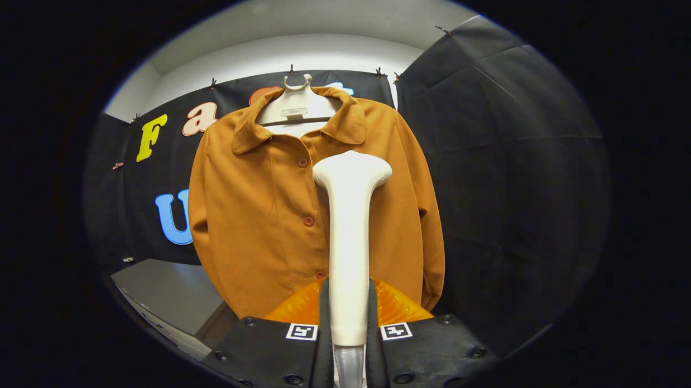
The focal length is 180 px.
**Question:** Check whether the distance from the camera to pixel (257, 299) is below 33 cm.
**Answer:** yes

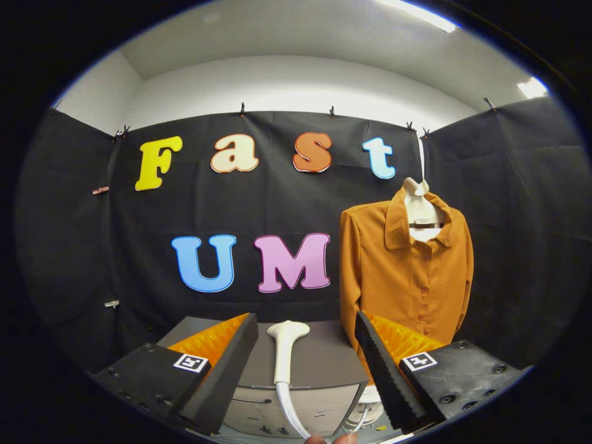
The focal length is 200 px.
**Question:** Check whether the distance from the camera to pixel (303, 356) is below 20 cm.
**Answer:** no

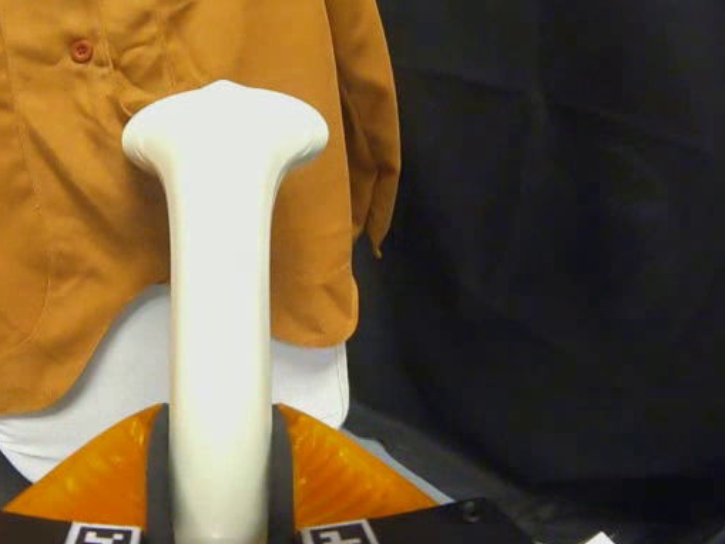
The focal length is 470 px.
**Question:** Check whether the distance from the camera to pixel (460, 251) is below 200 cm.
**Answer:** yes

